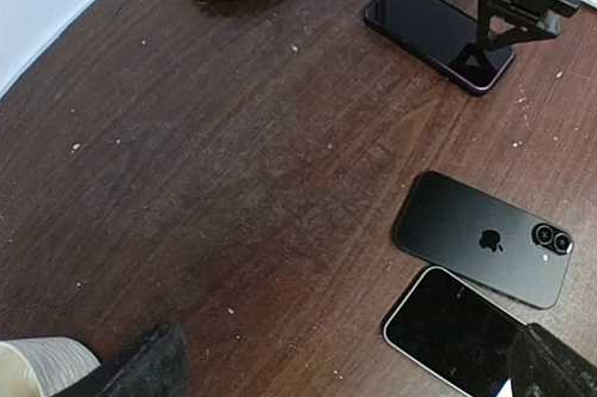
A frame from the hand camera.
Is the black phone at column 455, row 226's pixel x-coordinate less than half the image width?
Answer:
no
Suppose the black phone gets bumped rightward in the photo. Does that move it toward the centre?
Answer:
no
